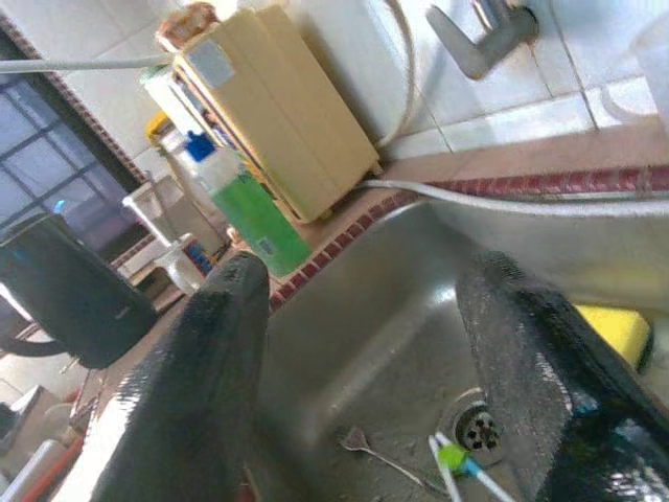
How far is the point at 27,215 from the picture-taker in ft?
3.634

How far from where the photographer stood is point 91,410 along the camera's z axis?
0.586 m

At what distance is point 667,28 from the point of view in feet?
0.768

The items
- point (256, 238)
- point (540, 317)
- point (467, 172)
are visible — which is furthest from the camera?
point (256, 238)

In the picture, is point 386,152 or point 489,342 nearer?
point 489,342

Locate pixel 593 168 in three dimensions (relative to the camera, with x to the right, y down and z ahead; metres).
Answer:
(0.198, -0.060, 0.320)

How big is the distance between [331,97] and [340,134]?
0.052 m

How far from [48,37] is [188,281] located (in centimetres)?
75.0

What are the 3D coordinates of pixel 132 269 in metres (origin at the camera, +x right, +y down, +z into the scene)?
(-0.531, 0.059, 1.093)

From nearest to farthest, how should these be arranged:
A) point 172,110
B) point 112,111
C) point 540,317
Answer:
point 540,317 < point 172,110 < point 112,111

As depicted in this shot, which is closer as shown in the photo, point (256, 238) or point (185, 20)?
point (256, 238)

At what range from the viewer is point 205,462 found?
0.205ft

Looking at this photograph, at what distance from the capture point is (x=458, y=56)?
333 mm

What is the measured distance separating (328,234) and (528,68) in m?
0.301

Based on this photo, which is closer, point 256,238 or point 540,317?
point 540,317

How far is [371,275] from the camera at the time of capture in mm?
539

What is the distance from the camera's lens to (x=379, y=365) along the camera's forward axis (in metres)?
0.525

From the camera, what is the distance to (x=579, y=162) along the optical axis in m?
0.337

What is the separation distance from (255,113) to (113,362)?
0.485 m

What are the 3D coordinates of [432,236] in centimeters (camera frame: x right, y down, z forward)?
(11.7, -1.2, 50.7)

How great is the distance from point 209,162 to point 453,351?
0.363 metres

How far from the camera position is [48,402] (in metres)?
0.914

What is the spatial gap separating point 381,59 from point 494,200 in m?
0.253
